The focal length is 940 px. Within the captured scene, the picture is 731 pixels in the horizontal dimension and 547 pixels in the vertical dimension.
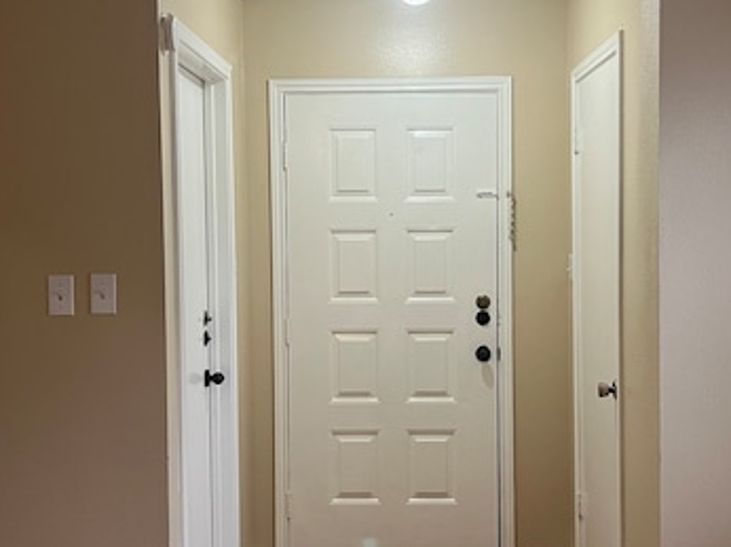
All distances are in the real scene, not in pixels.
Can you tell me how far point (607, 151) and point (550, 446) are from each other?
53.7 inches

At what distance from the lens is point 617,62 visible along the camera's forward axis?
9.52ft

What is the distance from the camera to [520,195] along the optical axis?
3.82 meters

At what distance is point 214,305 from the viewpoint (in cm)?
346

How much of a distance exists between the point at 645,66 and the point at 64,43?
5.21ft

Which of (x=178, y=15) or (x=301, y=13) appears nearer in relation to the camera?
(x=178, y=15)

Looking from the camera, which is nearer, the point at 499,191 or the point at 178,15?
the point at 178,15

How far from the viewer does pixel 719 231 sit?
8.07ft

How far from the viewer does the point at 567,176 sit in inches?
149

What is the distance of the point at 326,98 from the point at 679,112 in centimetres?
171

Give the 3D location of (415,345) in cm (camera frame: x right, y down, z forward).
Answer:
(21, 30, 387)

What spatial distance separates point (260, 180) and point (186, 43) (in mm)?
1122

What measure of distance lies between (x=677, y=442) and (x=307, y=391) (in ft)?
5.81

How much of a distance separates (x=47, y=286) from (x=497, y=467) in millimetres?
2086

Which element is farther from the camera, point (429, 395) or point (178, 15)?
point (429, 395)

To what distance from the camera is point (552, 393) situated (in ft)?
12.6

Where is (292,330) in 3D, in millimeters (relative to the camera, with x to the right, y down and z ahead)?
(-301, 236, 3890)

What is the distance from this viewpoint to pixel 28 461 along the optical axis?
257cm

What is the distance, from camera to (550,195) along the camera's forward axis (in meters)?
3.81

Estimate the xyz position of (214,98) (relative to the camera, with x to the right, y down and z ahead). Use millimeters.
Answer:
(-546, -636, 3408)

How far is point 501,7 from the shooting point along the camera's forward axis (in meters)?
3.78
